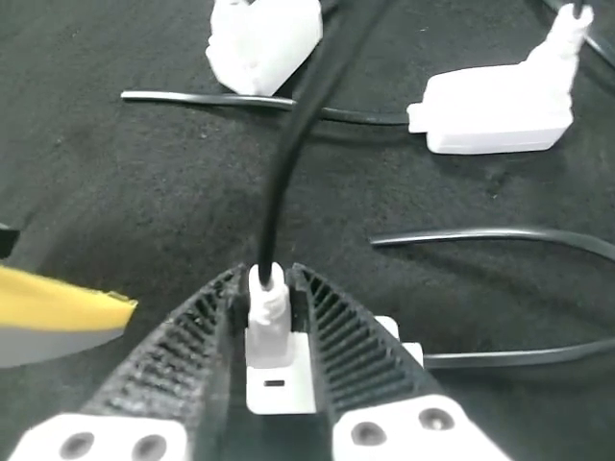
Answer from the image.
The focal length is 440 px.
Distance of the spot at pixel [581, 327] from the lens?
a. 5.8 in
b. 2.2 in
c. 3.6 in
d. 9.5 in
a
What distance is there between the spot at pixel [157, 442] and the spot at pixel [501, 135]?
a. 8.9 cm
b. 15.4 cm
b
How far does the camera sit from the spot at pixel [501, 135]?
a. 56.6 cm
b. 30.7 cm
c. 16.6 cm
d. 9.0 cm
c
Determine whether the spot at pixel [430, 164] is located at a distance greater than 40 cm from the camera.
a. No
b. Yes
a
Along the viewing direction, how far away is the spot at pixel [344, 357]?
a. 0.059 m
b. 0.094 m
b
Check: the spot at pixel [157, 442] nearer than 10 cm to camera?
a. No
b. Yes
b
